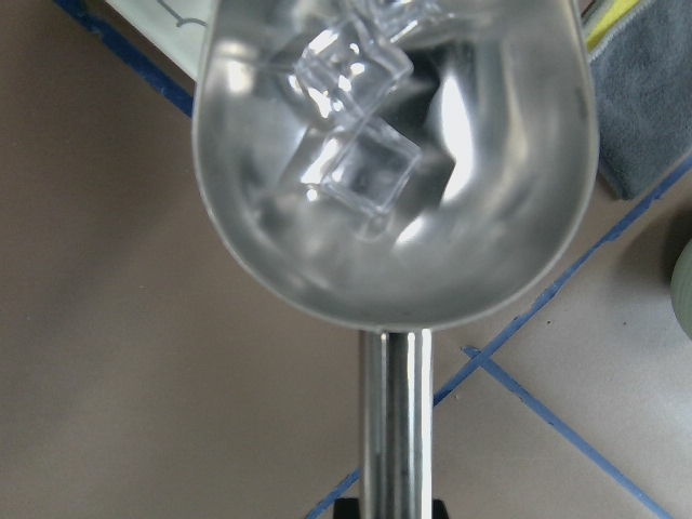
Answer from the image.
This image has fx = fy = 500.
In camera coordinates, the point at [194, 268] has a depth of 31.2 cm.
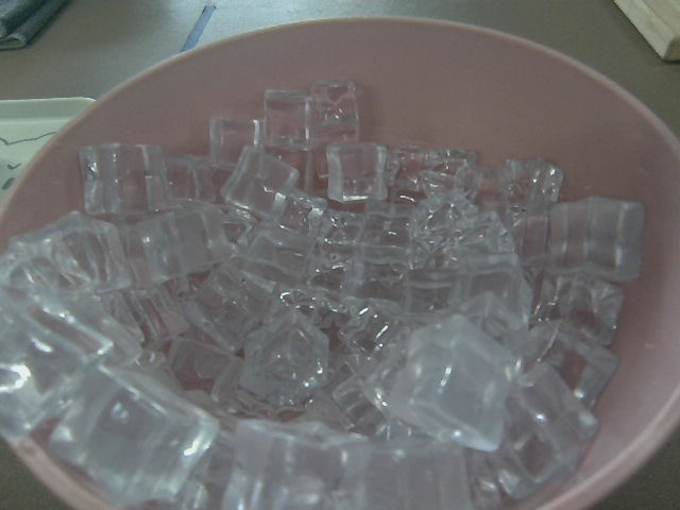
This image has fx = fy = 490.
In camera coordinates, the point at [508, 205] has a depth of 18.7 cm.
